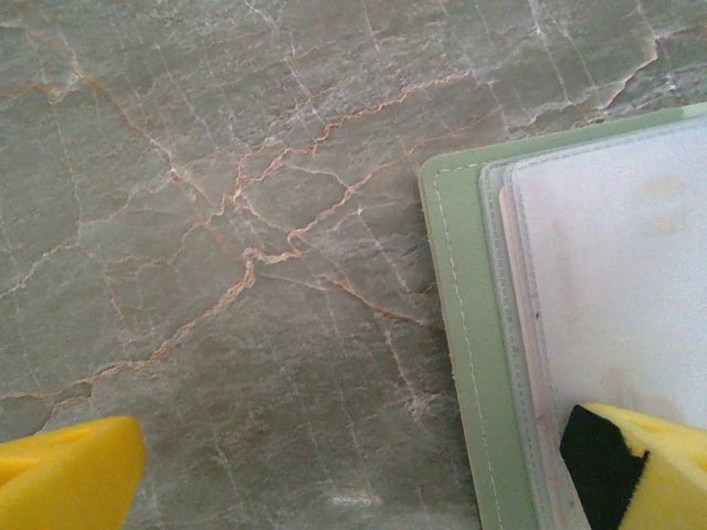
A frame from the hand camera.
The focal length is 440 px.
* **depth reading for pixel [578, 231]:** 9.1 cm
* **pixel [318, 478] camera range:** 10.7 cm
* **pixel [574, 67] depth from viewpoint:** 10.0 cm
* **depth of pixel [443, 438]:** 10.4 cm
